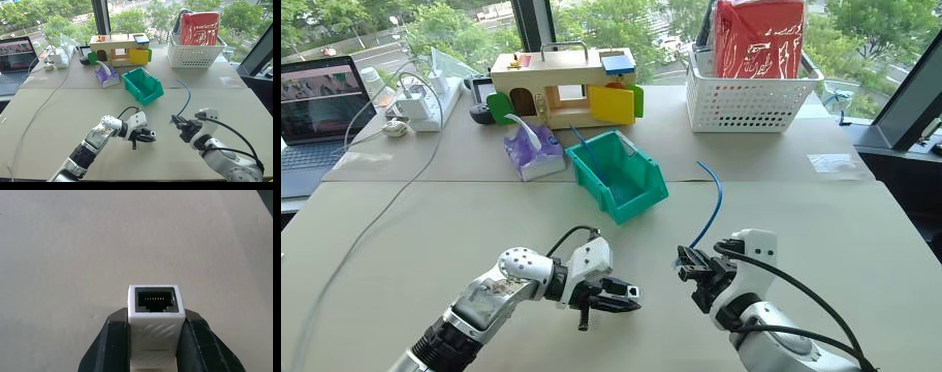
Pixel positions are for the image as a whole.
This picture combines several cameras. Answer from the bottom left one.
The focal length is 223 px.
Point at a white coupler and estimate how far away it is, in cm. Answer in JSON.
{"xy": [154, 320], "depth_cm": 7.9}
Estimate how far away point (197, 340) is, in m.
0.07
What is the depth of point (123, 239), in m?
0.15
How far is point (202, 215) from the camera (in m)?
0.18
